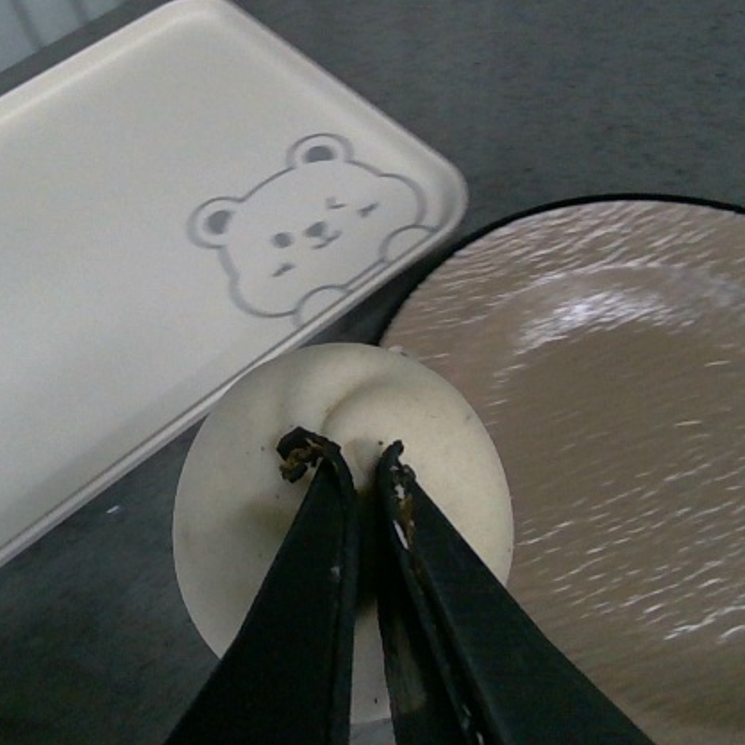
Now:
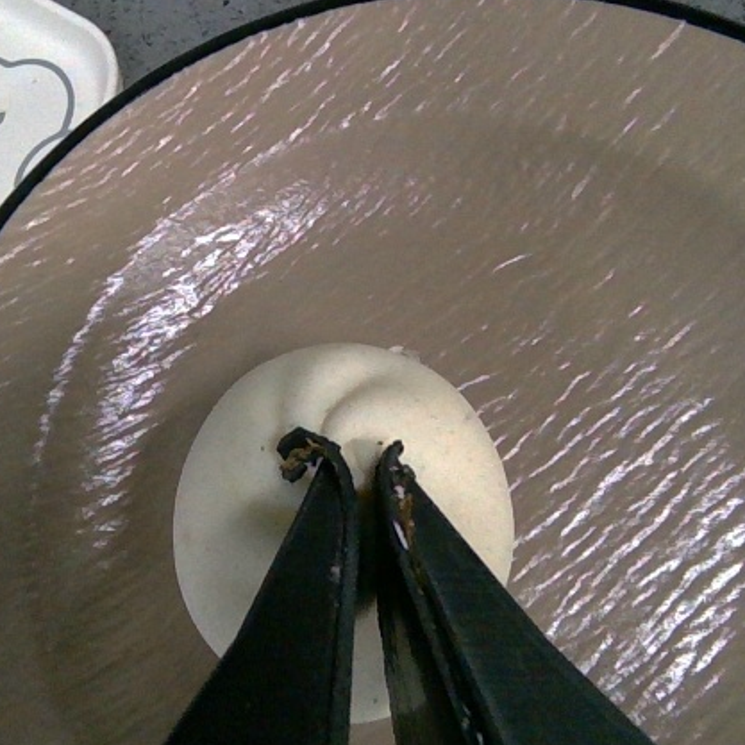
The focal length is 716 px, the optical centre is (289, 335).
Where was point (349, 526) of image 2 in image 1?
on the gripper
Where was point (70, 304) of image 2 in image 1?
[458, 326]
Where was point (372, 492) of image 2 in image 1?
on the gripper
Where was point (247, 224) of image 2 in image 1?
[560, 307]
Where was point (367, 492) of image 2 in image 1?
on the gripper
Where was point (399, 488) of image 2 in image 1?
on the gripper
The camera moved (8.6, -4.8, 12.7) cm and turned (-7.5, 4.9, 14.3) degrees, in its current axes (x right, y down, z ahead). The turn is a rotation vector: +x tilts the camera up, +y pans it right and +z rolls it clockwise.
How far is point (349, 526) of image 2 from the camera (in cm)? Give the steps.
Same point in image 1: it moves with the camera, so can't triangulate
Depth ≈ 8.1 cm
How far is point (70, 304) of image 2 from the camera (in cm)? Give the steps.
Same point in image 1: (458, 326)
Lens distortion: small
Corrected for the turn = (458, 326) rotated by (7.5, -4.9, -14.3) degrees = (378, 199)
Shift in x = 378 − 70 = 308 px
Pixels from centre = 378 − 289 = 89 px
Depth = (focal length × move right − pixels from centre × move ahead) ÷ shift = (716 × 8.6 − 89 × 12.7) ÷ 308 = (6157.6 − 1130.3) ÷ 308 = 5027.3 ÷ 308 = 16.3 cm
